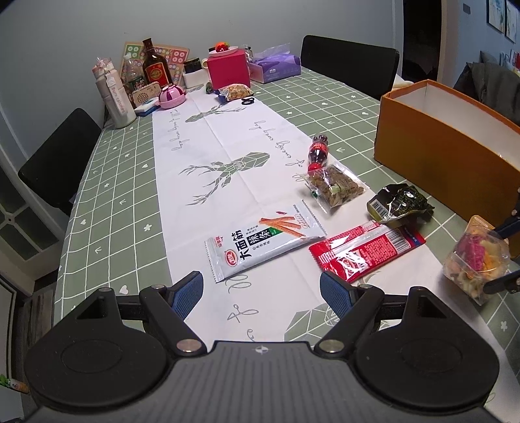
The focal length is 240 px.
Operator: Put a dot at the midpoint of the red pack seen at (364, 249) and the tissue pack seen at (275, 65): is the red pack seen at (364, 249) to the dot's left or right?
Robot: right
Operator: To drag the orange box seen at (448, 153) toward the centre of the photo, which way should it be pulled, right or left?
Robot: left
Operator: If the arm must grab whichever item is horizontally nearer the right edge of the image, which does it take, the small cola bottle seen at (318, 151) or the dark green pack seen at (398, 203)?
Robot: the dark green pack
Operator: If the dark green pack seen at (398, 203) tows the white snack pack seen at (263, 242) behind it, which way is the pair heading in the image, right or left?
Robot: right
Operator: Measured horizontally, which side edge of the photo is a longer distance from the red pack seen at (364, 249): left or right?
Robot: left
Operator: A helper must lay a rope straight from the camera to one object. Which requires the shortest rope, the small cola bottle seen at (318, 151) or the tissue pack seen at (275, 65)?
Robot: the small cola bottle
